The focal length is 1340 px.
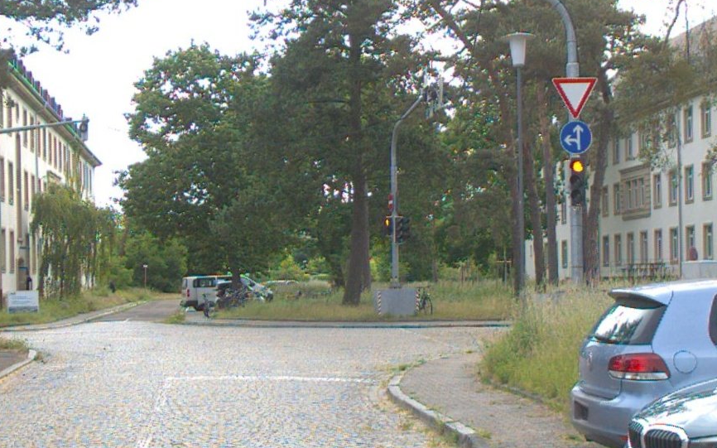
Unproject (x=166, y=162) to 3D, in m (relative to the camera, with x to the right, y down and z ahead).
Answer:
(-9.24, -2.83, 64.27)

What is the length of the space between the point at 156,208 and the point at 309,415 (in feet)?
178

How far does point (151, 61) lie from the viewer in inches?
2623

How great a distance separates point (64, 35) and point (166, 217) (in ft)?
116

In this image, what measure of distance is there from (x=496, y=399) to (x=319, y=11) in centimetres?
4031

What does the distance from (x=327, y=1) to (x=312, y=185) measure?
7.31 m

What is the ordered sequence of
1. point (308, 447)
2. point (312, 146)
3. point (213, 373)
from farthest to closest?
point (312, 146)
point (213, 373)
point (308, 447)

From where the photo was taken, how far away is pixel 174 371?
23063mm

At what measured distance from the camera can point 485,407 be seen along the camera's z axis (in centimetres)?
1504

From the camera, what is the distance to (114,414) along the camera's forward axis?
1575 centimetres

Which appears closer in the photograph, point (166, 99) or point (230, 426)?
point (230, 426)

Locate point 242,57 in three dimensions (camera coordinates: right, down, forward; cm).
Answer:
(-473, -642, 5438)

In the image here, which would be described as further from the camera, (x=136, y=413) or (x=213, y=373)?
(x=213, y=373)

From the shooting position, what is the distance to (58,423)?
15014 millimetres

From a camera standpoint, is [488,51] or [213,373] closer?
[213,373]

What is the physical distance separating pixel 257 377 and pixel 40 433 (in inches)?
291

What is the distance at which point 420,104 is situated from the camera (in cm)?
4710

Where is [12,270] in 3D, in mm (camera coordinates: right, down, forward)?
(-18271, 2295, 69523)

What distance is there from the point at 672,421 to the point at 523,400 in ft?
25.8

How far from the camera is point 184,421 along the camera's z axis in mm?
14771

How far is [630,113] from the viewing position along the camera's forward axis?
28.3 metres

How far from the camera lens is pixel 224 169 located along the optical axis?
6440 centimetres

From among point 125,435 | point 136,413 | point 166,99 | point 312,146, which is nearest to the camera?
point 125,435
